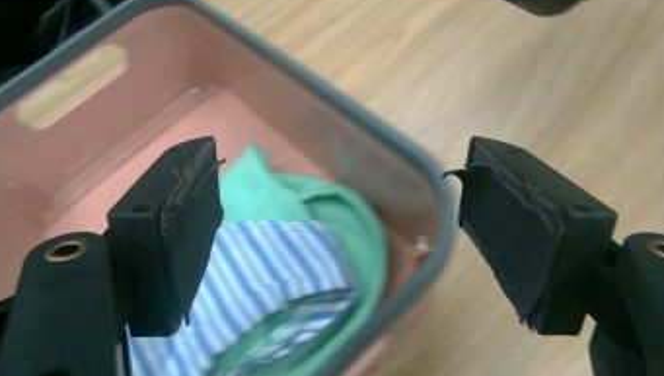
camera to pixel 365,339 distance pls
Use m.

0.144 metres from the camera.

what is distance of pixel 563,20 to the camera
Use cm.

Maybe 30.8 centimetres.

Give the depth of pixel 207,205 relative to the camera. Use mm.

Looks like 95 millimetres.

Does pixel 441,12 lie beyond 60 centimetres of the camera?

No

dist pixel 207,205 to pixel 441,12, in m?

Estimated: 0.306 metres.

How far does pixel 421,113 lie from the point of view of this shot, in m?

Maybe 0.292 metres.

